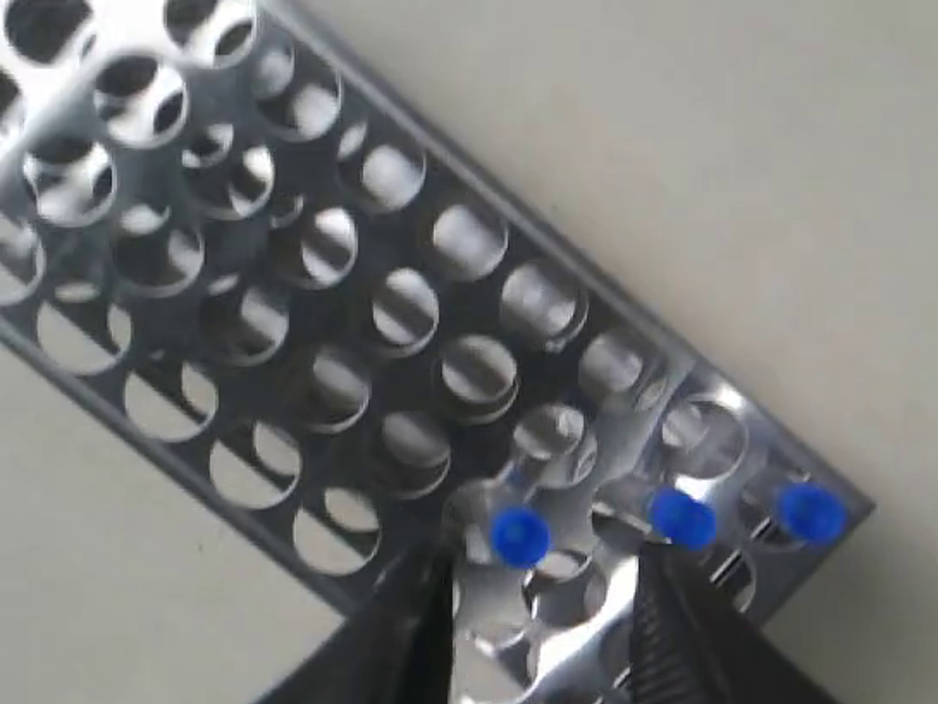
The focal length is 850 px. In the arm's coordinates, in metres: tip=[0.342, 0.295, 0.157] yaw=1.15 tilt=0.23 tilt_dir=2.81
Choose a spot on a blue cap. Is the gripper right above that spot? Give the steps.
Blue cap: pixel (682, 520)
Going straight down, the gripper lands at: (547, 462)
Offset right in the image: about 0.031 m
Offset up in the image: about -0.008 m
Image right, in the arm's axes = (cos(yaw), sin(yaw)) = (cos(1.15), sin(1.15)) = (0.408, 0.913)
Image up, in the arm's axes = (-sin(yaw), cos(yaw)) = (-0.913, 0.408)
Move = offset right * image right + offset up * image up = 0.031 * (0.408, 0.913) + (-0.008) * (-0.913, 0.408) = (0.020, 0.025) m
Goal = tip + move = (0.342, 0.295) + (0.020, 0.025) = (0.362, 0.320) m
Length of the move = sqrt(0.020^2 + 0.025^2) = 0.032 m
Lined up (within 0.02 m)? 0.032 >= 0.02, so no
